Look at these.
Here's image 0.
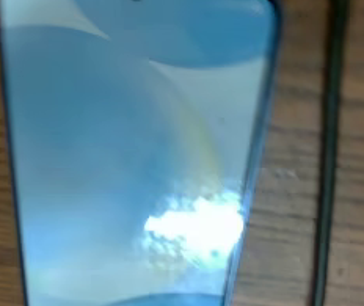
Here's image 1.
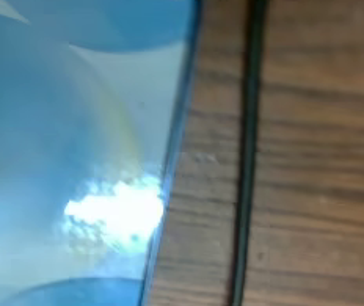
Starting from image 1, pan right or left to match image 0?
left

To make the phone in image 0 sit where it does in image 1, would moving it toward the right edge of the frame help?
no

